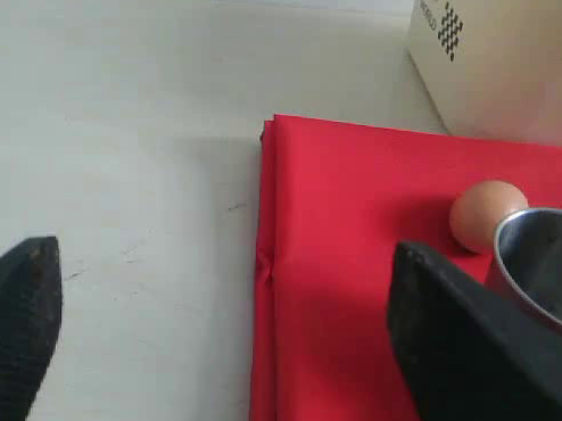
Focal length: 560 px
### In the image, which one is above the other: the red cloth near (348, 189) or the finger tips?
In the image, the red cloth near (348, 189) is above the finger tips.

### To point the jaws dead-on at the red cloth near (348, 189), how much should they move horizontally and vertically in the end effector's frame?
Go 77 millimetres to the right and 91 millimetres down.

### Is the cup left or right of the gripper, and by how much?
It comes to 145 millimetres to the right.

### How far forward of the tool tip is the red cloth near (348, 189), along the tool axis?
About 225 millimetres.

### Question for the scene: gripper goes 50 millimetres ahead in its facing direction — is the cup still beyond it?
yes

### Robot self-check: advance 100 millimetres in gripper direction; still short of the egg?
yes

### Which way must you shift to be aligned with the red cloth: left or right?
right

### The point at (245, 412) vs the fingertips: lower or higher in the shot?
In the shot, the point at (245, 412) appears lower than the fingertips.

